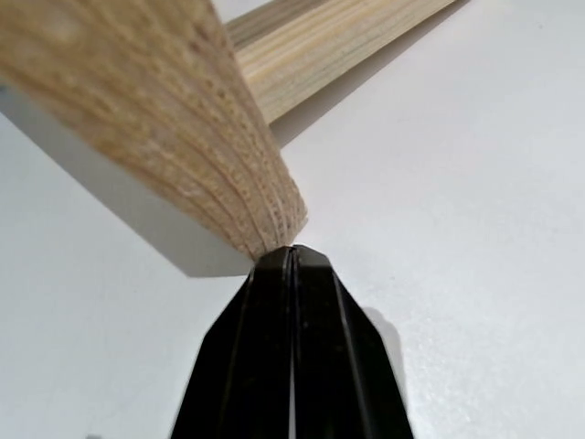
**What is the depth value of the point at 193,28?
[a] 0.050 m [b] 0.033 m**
a

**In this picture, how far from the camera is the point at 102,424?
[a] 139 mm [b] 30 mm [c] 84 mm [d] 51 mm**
c

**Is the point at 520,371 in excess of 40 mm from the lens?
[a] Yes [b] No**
a

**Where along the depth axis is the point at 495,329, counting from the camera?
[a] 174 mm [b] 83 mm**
b

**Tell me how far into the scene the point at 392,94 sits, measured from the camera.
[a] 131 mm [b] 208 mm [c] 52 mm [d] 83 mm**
a

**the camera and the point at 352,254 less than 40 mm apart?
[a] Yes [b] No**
b

